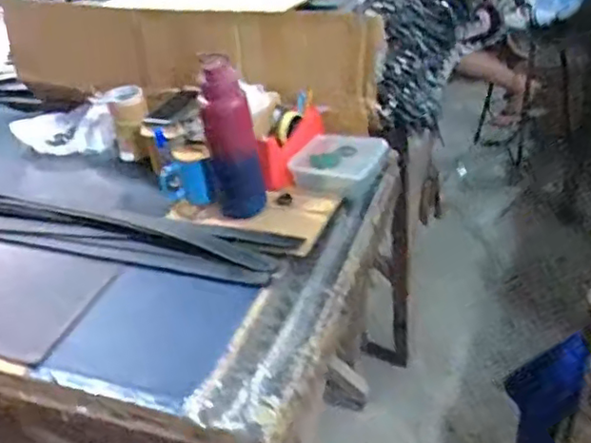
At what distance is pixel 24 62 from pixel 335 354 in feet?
3.52

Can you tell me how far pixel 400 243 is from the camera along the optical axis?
1.67m

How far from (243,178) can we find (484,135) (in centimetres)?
160.9

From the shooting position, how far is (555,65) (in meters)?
2.01

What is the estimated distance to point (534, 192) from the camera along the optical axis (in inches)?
90.67

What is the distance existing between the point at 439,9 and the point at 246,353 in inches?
34.30

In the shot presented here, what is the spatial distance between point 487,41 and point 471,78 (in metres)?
0.18

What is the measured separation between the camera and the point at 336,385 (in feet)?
5.57

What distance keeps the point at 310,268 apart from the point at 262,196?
20.8cm

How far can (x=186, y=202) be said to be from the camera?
1.24m

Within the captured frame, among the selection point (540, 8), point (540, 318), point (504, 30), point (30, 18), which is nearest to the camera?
point (30, 18)

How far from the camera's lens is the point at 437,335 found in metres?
1.78

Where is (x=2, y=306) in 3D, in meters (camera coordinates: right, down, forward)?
(-0.613, 0.178, 1.325)

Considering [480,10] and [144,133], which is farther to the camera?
[480,10]

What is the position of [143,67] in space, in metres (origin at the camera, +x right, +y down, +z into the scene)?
(-0.339, -0.342, 1.409)

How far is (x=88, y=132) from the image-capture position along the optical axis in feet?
4.53

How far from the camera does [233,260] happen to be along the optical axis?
112.5 cm

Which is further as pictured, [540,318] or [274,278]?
[540,318]

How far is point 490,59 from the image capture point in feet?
7.61

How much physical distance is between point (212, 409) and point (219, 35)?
2.618 feet

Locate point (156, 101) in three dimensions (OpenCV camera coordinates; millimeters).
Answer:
(-302, -261, 1375)

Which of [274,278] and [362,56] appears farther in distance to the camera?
[362,56]

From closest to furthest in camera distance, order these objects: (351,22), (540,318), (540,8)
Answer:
(351,22), (540,318), (540,8)
